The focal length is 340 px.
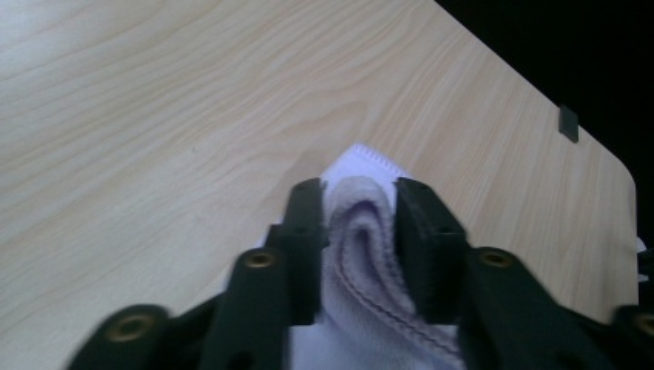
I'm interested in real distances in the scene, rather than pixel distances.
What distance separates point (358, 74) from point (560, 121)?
0.718 feet

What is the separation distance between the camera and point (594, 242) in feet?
0.830

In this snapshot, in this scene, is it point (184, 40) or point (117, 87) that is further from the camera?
point (184, 40)

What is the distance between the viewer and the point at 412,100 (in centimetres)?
24.6

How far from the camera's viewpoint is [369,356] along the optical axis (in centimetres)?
13.4

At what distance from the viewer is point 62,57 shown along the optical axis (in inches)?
6.14

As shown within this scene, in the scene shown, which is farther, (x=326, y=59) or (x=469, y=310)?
(x=326, y=59)

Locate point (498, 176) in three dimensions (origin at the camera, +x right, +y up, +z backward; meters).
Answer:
(0.126, 0.006, -0.245)

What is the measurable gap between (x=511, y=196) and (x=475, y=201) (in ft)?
0.123

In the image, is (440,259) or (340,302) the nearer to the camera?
(440,259)

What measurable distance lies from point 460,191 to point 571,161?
15.1 cm

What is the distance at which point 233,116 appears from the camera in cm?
17.9

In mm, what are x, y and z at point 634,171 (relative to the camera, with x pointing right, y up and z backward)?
(317, 14, -342)

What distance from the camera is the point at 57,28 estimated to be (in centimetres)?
16.2

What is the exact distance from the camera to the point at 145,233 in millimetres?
136

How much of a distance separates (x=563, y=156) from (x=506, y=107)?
67 mm

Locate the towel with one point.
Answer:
(363, 255)

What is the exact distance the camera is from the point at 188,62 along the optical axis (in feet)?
0.603
